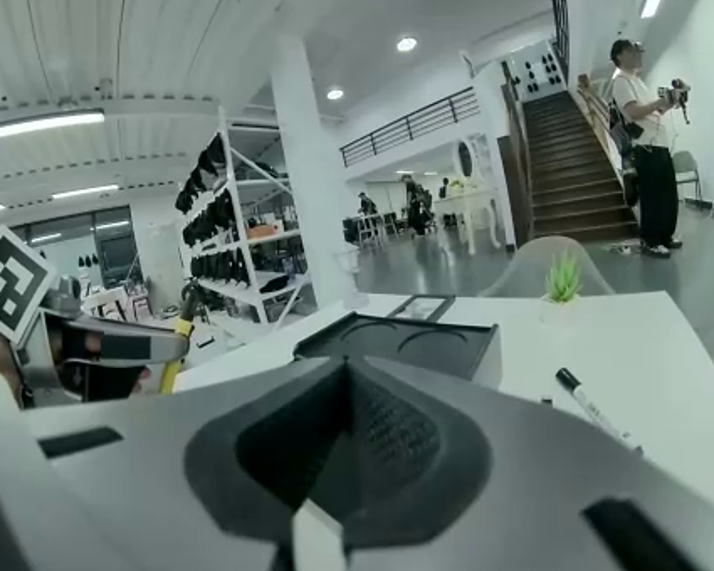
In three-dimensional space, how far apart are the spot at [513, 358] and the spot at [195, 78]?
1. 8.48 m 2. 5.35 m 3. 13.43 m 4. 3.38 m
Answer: 4
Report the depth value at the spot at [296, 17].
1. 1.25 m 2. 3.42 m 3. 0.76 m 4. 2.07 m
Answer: 1
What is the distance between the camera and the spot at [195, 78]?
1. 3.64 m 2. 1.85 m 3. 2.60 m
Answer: 2
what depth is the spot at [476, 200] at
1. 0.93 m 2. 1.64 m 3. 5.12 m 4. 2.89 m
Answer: 4
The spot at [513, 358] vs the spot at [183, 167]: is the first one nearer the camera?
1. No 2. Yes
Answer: 2
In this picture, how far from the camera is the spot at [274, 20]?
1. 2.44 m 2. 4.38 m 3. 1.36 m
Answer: 3
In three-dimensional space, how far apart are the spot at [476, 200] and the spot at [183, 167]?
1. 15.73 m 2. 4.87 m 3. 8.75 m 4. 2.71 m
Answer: 2
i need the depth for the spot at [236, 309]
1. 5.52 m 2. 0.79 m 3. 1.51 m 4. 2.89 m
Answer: 4
